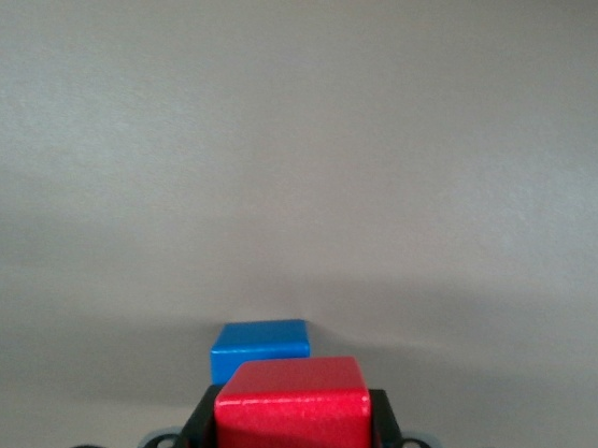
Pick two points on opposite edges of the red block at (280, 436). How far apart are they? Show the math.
True size ≈ 4.8 cm
Edges: (218, 438), (370, 435)
Apparent size = √((370 - 218)² + (438 - 435)²) = 152 px
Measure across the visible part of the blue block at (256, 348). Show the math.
True size ≈ 4.9 cm
Edges: (210, 356), (308, 340)
Apparent size = √((308 - 210)² + (356 - 340)²) = 99 px
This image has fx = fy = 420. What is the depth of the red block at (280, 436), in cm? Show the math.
Depth = focal length · true size / apparent size = 420 · 4.8 / 152 = 13.3 cm
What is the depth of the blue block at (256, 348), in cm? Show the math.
Depth = focal length · true size / apparent size = 420 · 4.9 / 99 = 20.8 cm
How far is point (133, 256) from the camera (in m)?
0.242
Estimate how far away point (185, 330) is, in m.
0.249
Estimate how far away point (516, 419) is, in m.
0.277
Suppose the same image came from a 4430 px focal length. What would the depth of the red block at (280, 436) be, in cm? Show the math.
Depth = focal length · true size / apparent size = 4430 · 4.8 / 152 = 139.9 cm
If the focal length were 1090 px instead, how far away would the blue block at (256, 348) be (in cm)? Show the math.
Depth = focal length · true size / apparent size = 1090 · 4.9 / 99 = 53.9 cm
